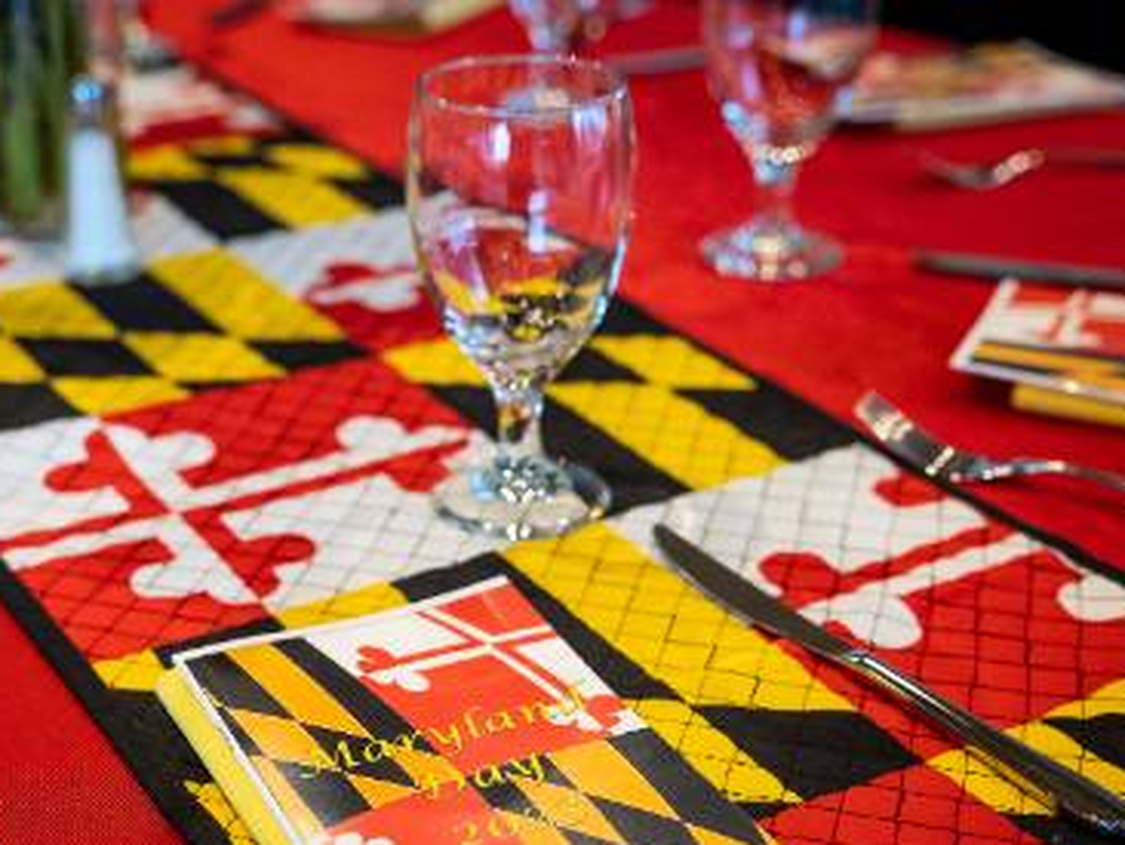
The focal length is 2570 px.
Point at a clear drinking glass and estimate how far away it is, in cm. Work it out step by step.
Pixel: (524, 259)
Opposite edges: (524, 56), (524, 536)
Size in the image = 536 - 56 = 480 px
Actual size ≈ 16.9 cm
Distance from the camera = focal length * actual size / size in the image = 2570 * 16.9 / 480 = 90.5 cm
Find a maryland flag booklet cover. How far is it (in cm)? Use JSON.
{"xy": [484, 812], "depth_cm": 75.5}
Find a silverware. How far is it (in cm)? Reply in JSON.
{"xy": [908, 695], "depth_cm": 81.4}
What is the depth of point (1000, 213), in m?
1.243
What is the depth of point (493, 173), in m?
0.890
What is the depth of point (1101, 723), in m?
0.810
